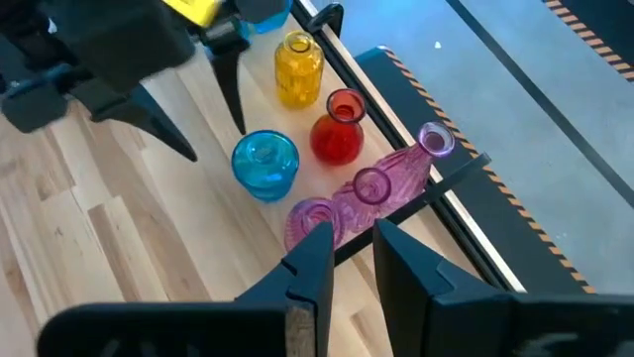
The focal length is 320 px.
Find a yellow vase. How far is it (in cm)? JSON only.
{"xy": [298, 53], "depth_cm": 37.0}
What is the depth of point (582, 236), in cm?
141.2
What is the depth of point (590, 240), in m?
1.41
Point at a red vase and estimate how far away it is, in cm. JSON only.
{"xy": [338, 132], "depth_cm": 36.9}
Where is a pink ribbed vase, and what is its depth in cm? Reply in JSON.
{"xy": [406, 165], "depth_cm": 32.4}
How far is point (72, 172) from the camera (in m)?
0.43
